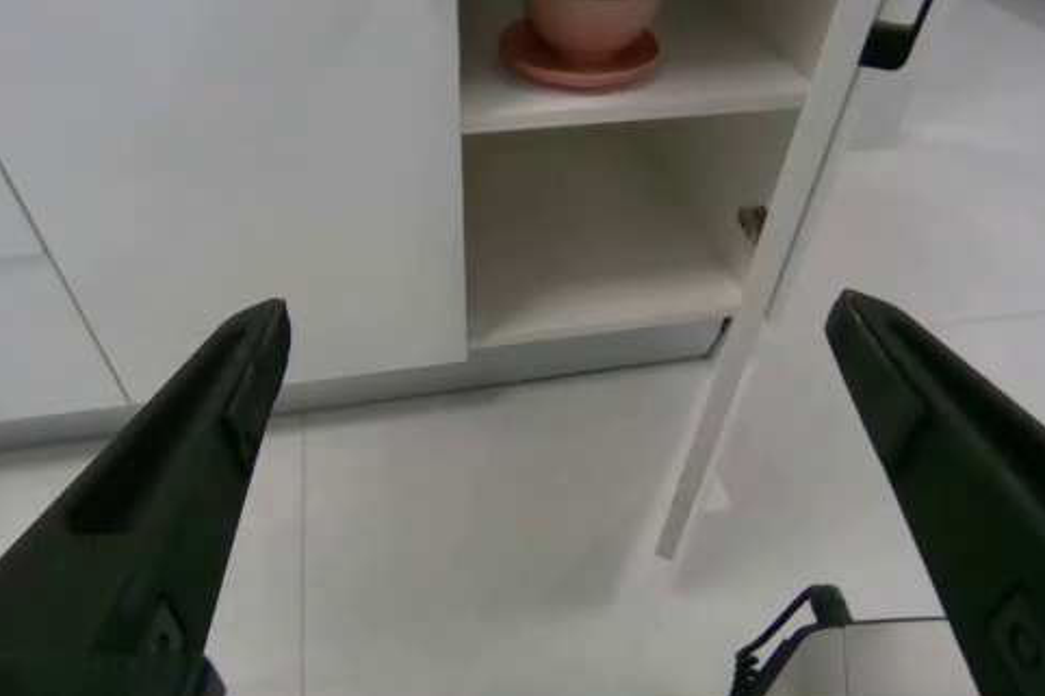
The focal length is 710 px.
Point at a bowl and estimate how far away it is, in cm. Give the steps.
Location: (605, 27)
Endpoints: (527, 14), (655, 14)
Size in pixels = 655 - 527 = 128 px
True size ≈ 12.8 cm
Distance from the camera = focal length * true size / size in pixels = 710 * 12.8 / 128 = 71.0 cm
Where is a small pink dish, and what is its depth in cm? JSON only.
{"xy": [532, 59], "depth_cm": 71.4}
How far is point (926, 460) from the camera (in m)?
0.102
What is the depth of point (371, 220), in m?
0.694
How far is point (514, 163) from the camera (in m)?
1.093
